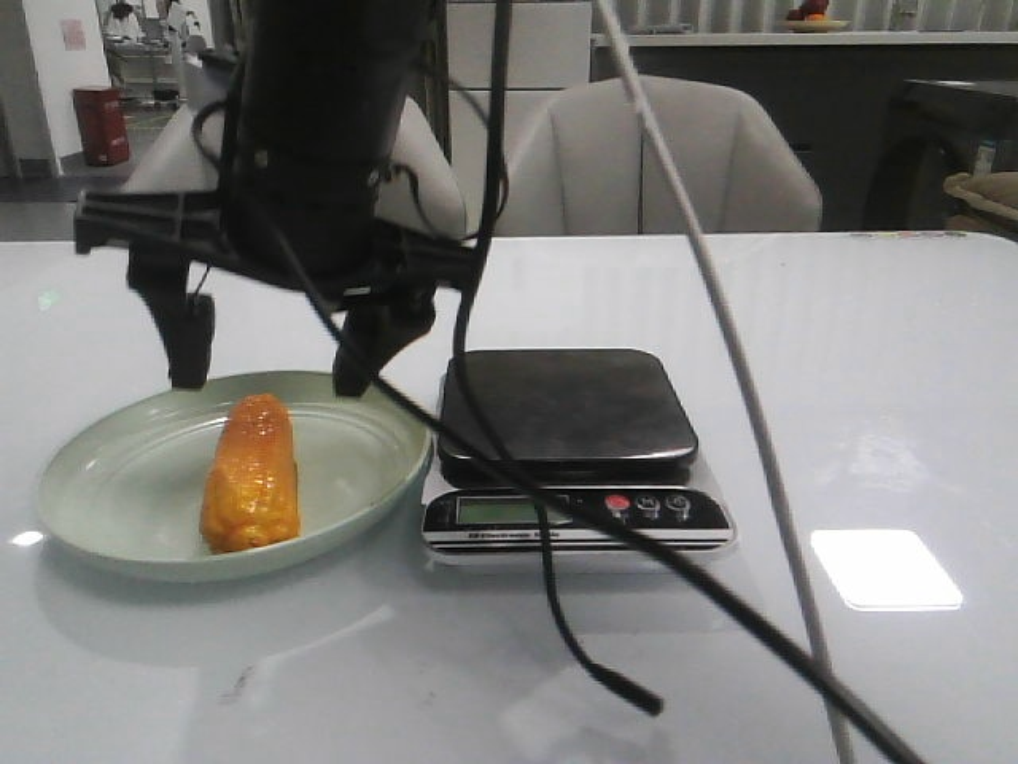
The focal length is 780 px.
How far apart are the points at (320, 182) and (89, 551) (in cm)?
19.2
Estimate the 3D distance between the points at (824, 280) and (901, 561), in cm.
47.9
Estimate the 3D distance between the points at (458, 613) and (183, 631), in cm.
11.9
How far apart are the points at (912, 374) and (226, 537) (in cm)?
48.8
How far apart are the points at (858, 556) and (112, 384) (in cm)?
50.9
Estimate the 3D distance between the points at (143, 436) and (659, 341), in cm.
38.9
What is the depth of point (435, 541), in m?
0.353
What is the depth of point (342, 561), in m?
0.383
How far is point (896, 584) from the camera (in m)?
0.364
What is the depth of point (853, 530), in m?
0.402
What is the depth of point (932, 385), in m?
0.564
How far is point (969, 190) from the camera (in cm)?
168.3
